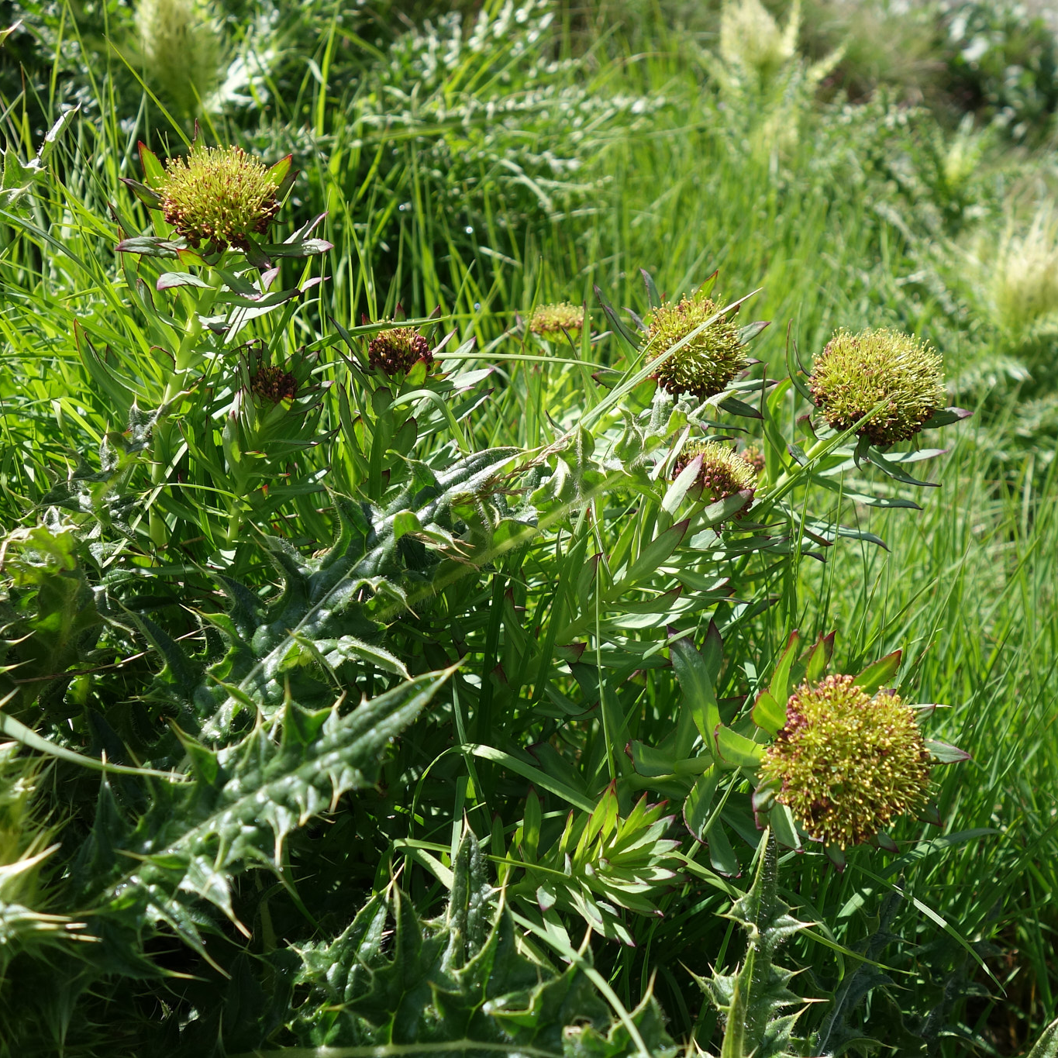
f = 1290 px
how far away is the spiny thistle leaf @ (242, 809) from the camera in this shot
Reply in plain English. The spiny thistle leaf @ (242, 809) sits about 32.2 cm away.
